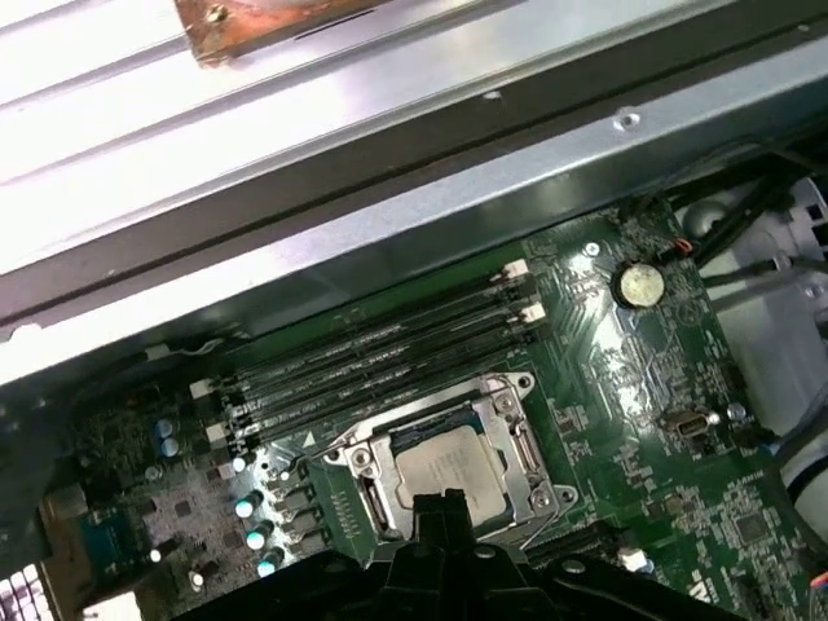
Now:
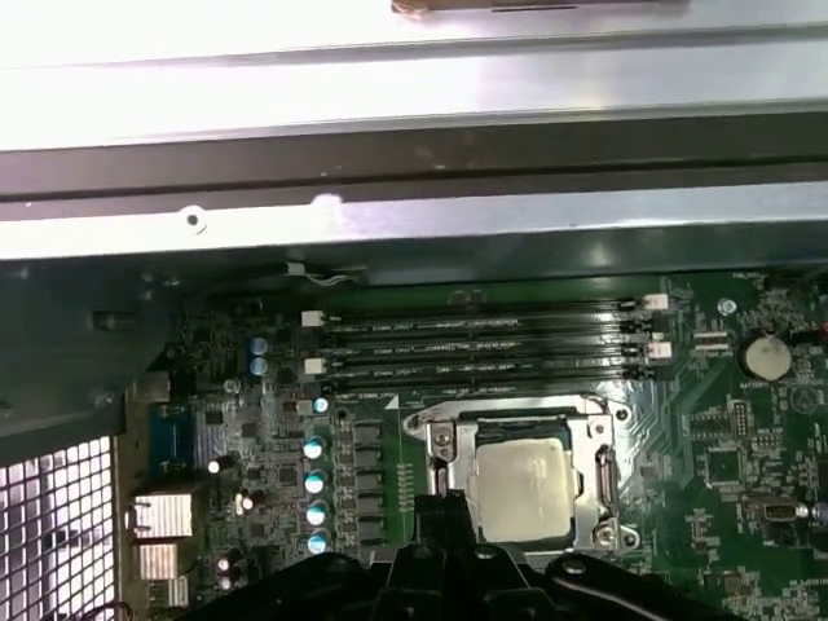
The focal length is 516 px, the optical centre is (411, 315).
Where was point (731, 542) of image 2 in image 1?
[663, 467]
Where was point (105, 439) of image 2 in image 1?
[30, 568]
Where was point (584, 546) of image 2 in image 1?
[524, 517]
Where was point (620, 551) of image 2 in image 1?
[562, 510]
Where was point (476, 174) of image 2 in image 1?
[148, 266]
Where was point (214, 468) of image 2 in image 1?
[156, 557]
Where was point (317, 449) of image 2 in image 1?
[248, 507]
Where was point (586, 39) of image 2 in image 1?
[392, 38]
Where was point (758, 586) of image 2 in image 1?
[700, 499]
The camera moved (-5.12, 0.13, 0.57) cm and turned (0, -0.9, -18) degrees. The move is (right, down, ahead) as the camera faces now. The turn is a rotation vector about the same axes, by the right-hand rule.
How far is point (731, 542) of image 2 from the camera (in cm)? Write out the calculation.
Match in image 1: (663, 467)
Lens distortion: small
With the camera's turn undone = (663, 467) rotated by (0, 0.9, 18) degrees = (613, 540)
Parallax in x = 613 − 731 = -118 px
Pixels from centre = 613 − 411 = 202 px
Depth = (focal length × move right − pixels from centre × move ahead) / parallax = (516 × (-5.12) − 202 × 0.57) / (-118) = (-2641.92 − 115.14) / (-118) = -2757.06 / (-118) = 23.4 cm
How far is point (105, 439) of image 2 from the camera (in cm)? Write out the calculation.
Match in image 1: (30, 568)
Lens distortion: small
With the camera's turn undone = (30, 568) rotated by (0, 0.9, 18) degrees = (-16, 438)
Parallax in x = -16 − 105 = -121 px
Pixels from centre = -16 − 411 = -427 px
Depth = (focal length × move right − pixels from centre × move ahead) / parallax = (516 × (-5.12) − (-427) × 0.57) / (-121) = (-2641.92 − (-243.39)) / (-121) = -2398.53 / (-121) = 19.8 cm
